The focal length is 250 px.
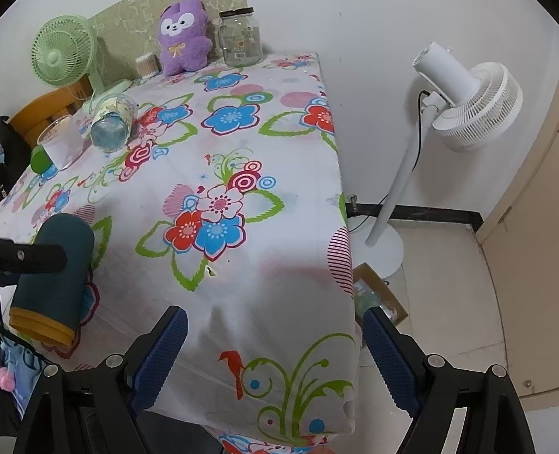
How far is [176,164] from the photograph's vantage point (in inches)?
9.85

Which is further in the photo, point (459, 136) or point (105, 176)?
point (459, 136)

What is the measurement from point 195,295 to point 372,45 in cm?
70.5

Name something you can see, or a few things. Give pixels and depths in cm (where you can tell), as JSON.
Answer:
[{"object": "glass jar", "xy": [240, 37]}, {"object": "cup", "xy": [55, 278]}, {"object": "floral tablecloth", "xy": [236, 161], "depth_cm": 24.0}]

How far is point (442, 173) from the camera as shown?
2.719 ft

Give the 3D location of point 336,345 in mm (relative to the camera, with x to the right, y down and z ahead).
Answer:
(34, 70, 133)

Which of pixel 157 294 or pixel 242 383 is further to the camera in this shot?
pixel 157 294

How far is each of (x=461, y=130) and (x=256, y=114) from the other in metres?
0.432

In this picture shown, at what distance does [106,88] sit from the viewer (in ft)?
1.683

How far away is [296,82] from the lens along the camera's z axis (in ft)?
1.217

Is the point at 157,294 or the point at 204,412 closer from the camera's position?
the point at 204,412

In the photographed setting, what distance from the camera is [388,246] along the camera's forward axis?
0.971 metres

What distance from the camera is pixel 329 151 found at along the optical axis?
0.243 meters

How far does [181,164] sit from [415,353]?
0.857 feet

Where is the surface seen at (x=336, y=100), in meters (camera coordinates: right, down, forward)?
(0.169, -0.374, 0.652)

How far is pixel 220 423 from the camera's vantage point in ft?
0.352

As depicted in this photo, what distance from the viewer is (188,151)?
0.262 meters

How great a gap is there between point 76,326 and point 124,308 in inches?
2.27
